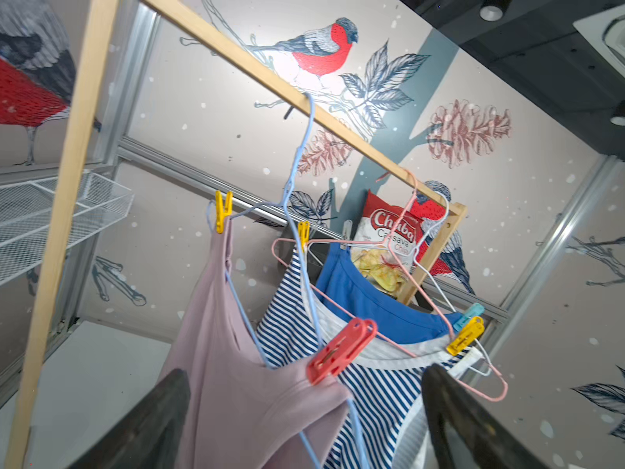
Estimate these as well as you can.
how much further does the gripper need to advance to be level with the red clothespin @ x=355, y=336
58 mm
my fingertips and the yellow clothespin @ x=472, y=329, less than 400 mm apart? Write 1 for yes and 0 for no.
1
How far to the left or right of where the gripper is pointing is the red clothespin @ x=355, y=336?
35 mm right
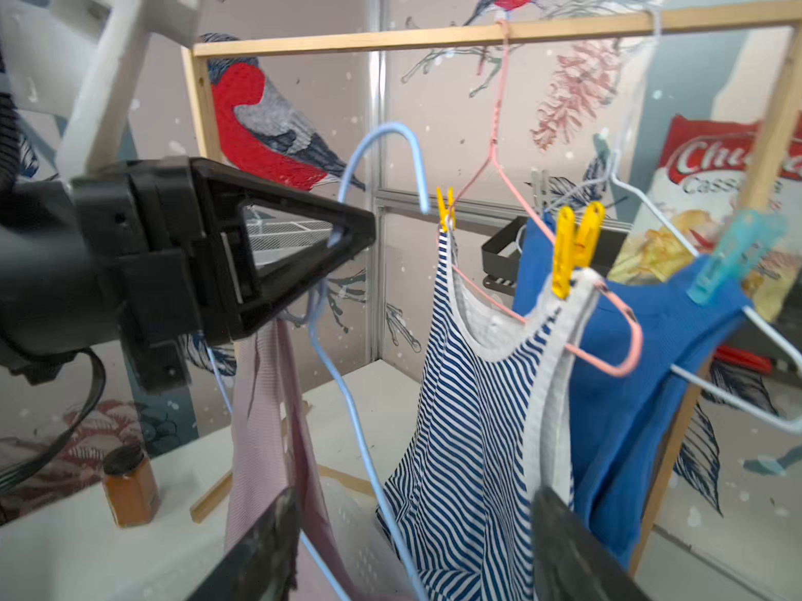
how much further does the gripper need to advance to be level with the teal clothespin @ x=756, y=230
126 mm
my fingertips and the yellow clothespin @ x=564, y=252, less than 220 mm apart? Write 1 for yes and 0 for no.
1
How far to the left or right of where the gripper is pointing is the teal clothespin @ x=756, y=230?
187 mm right
